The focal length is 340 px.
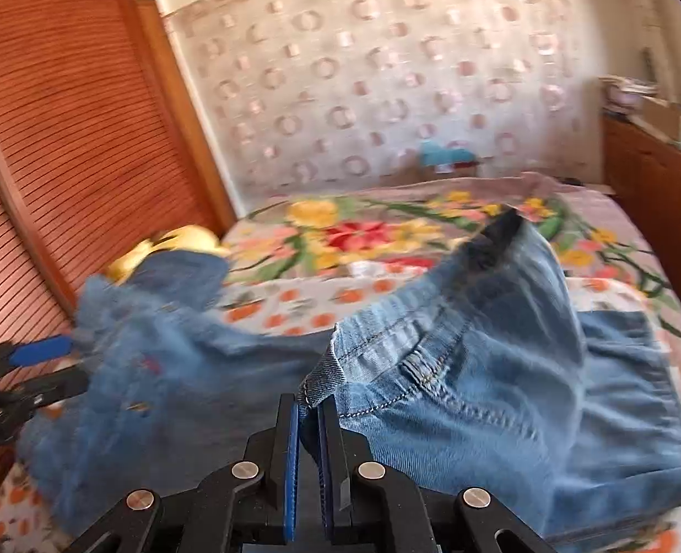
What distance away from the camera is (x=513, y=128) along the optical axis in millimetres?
1553

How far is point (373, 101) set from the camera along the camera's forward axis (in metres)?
1.697

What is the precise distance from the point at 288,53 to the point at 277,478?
80.38 inches

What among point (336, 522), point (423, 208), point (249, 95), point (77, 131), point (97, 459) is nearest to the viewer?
point (336, 522)

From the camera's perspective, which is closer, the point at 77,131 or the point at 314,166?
the point at 77,131

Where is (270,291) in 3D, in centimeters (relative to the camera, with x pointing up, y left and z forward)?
(-1.7, 8.2, 39.3)

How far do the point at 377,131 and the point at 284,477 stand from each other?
6.381 feet

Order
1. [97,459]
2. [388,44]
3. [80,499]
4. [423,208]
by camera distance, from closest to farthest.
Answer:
[80,499], [97,459], [423,208], [388,44]

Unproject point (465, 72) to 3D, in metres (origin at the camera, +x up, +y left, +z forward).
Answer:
(1.091, -0.677, 1.482)

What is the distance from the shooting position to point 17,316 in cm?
52.5

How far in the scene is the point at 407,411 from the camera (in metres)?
0.149

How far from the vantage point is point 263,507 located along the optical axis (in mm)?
59

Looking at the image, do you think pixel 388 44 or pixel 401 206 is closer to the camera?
pixel 401 206

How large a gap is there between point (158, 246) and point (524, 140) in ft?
5.925

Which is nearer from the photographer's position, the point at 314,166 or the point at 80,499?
the point at 80,499

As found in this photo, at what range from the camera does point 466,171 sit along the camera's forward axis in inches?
62.81

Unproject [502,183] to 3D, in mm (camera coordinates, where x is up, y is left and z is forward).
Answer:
(351, -593, 1115)

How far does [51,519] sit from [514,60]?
212.4 cm

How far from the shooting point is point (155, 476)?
164mm

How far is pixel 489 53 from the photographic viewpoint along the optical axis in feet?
4.490

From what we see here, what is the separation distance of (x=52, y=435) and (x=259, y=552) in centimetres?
21.7

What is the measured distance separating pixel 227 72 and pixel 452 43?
129.1 centimetres

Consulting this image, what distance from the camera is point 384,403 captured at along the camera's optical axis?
15.0cm
